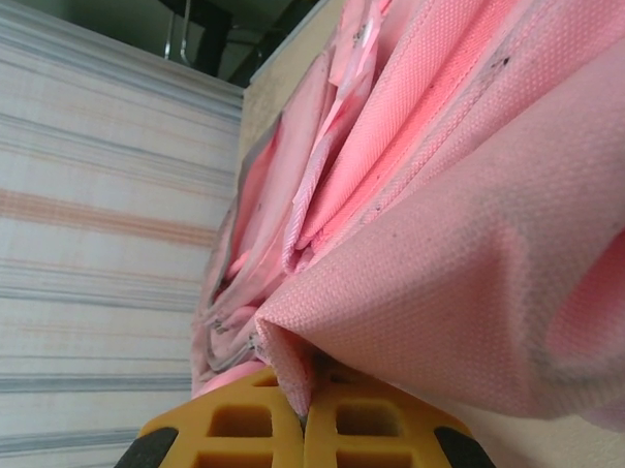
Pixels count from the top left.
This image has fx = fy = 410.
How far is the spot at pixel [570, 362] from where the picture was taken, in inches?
~2.7 inches
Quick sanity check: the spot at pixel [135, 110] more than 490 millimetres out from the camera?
yes
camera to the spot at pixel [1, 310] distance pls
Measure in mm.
~503 millimetres
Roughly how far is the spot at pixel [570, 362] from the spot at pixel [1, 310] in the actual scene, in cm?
~62.2 centimetres
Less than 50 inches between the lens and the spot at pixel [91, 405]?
yes
